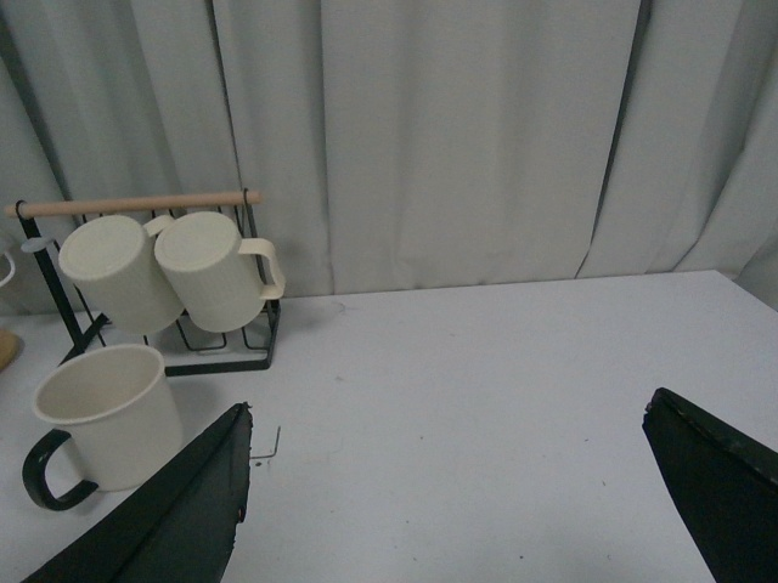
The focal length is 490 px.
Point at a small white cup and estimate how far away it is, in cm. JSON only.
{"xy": [207, 261], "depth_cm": 42.6}
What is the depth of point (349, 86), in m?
0.491
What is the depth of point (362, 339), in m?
0.573
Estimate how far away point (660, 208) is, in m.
0.611
